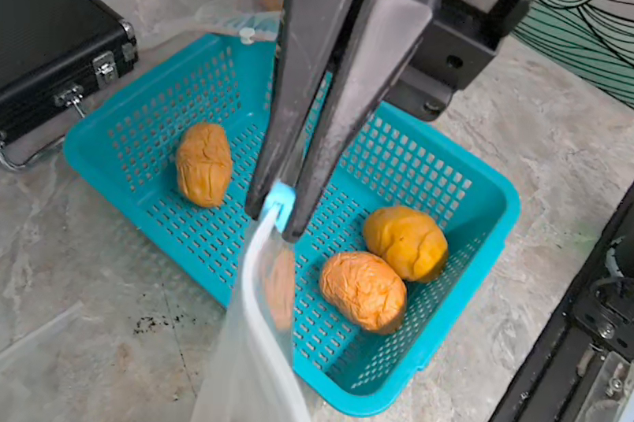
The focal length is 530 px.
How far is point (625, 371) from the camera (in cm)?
52.1
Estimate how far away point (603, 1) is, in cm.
73.5
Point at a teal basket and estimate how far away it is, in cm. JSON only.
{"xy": [400, 168], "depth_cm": 55.5}
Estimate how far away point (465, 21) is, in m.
0.18
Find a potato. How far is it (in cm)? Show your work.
Location: (363, 289)
Edges: (344, 314), (389, 266)
Size in pixels = √((389 − 344)² + (314 − 266)²) = 66 px
True size ≈ 5.8 cm
Distance = focal length × true size / size in pixels = 530 × 5.8 / 66 = 46.6 cm
